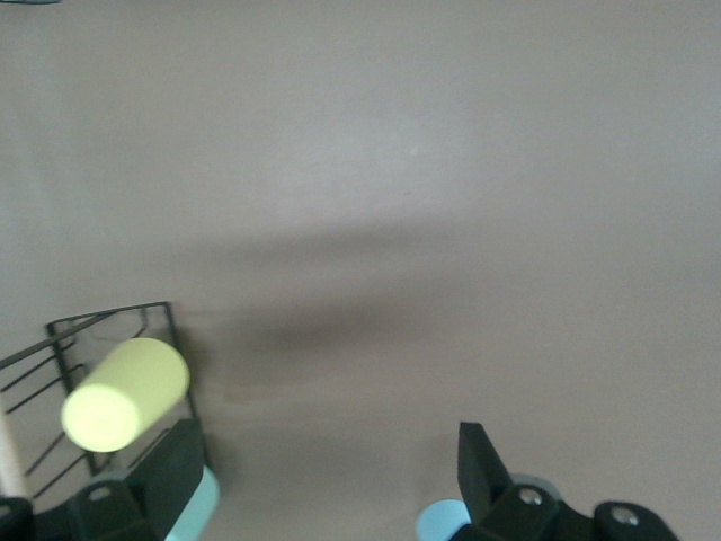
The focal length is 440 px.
Q: Is the yellow cup @ (125, 395) in excess of 60 centimetres from the lens?
A: No
Q: Point (420, 326) — depth? Answer in a sentence.
A: The z-distance from the camera to point (420, 326) is 48.6 centimetres.
Q: distance camera point (33, 454)
Answer in a sentence.
A: The estimated depth of point (33, 454) from the camera is 49.8 centimetres.
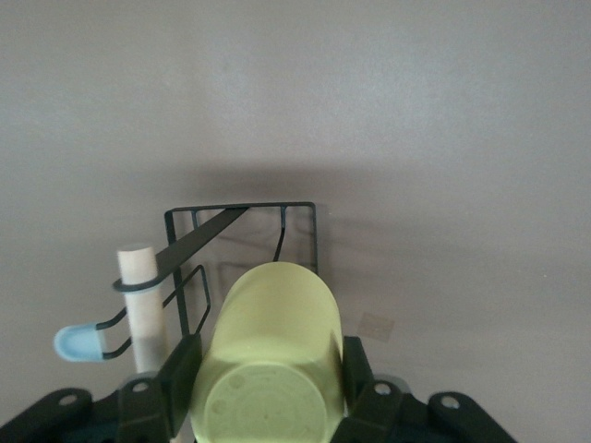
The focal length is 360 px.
Q: Is the yellow cup @ (268, 355) in excess of 24 centimetres from the lens?
A: No
Q: The grey-tipped peg @ (77, 342) — depth? Answer in a sentence.
A: The z-distance from the camera to the grey-tipped peg @ (77, 342) is 18.0 centimetres.
Q: distance camera point (560, 128)
Answer in a sentence.
A: The estimated depth of point (560, 128) from the camera is 27.4 centimetres.
